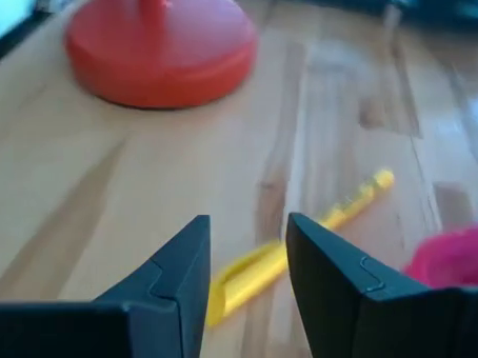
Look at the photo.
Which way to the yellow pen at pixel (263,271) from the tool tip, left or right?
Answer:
Right
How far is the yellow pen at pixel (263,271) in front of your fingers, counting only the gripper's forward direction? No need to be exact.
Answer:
About 4 cm
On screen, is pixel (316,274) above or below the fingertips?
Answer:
Below
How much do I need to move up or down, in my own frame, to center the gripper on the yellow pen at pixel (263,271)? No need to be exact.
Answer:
Down by 5 cm
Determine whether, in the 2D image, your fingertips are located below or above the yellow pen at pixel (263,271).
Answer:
Above
